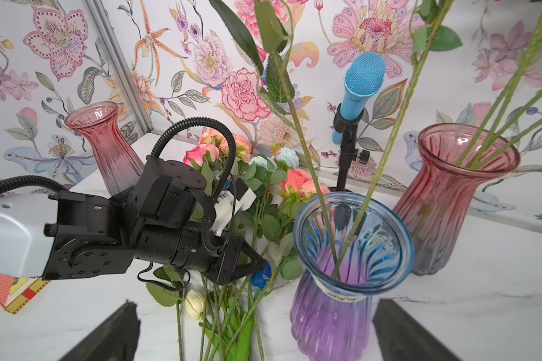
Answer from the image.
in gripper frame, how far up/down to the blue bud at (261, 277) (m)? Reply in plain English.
In the tool frame, the vertical correction needed to align with the blue bud at (261, 277) is 0.215 meters down.

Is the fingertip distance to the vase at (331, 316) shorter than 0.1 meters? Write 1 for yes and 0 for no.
0

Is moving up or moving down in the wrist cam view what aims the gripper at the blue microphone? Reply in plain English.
As shown by the wrist cam, the gripper reaches the blue microphone in aim by moving up.

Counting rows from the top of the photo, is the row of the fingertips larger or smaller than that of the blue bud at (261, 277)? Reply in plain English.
The row number is larger for the fingertips.

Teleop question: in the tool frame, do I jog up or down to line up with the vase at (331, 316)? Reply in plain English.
In the gripper's own frame, the vertical direction toward the vase at (331, 316) is down.

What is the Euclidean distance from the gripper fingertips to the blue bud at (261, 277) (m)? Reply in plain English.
Measured from the fingertips, the blue bud at (261, 277) is 0.311 meters away.

